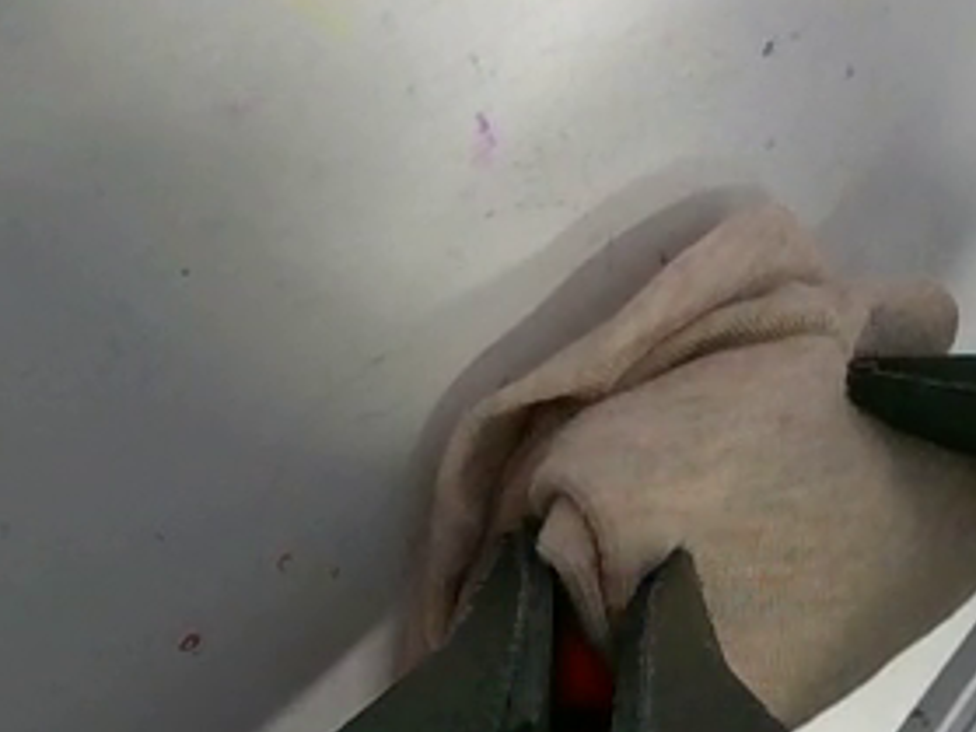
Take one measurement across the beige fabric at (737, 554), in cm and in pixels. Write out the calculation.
Real size: about 5.4 cm
Opposite edges: (579, 342), (842, 696)
Apparent size = sqrt((842 - 579)^2 + (696 - 342)^2) = 441 px
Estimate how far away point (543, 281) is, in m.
0.156
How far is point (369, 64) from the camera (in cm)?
12.7
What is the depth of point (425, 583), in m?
0.154
